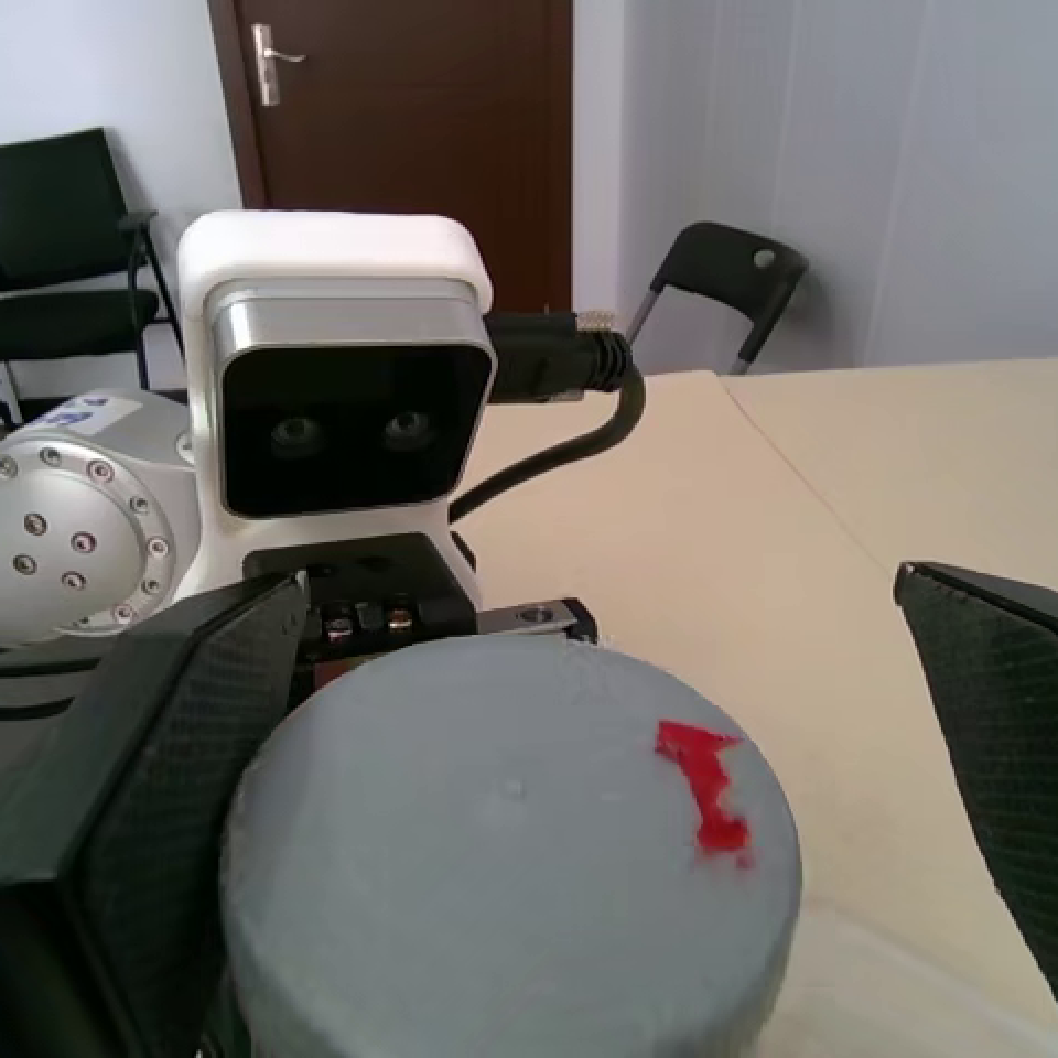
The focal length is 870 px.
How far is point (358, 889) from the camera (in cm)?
6.8
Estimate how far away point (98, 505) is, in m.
0.22
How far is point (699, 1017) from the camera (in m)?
0.06
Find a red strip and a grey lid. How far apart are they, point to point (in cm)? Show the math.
Red strip: at (682, 743), depth ≈ 7.9 cm
Grey lid: at (468, 871), depth ≈ 6.8 cm
Offset across the image ≈ 2.0 cm
Depth offset = 7.9 − 6.8 = 1.1 cm
Straight-line distance = √(offset across the image² + depth offset²) = √(2.0² + 1.1²) = 2.3 cm
